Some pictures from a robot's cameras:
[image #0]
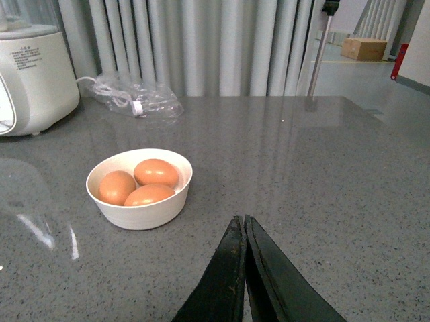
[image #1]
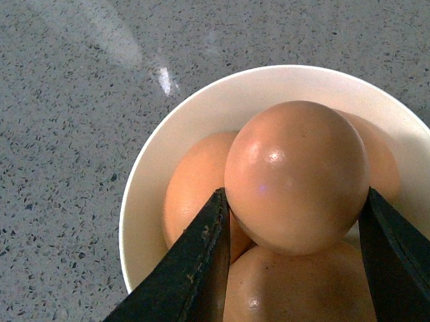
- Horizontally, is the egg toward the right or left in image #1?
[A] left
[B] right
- B
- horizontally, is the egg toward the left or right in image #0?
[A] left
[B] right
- A
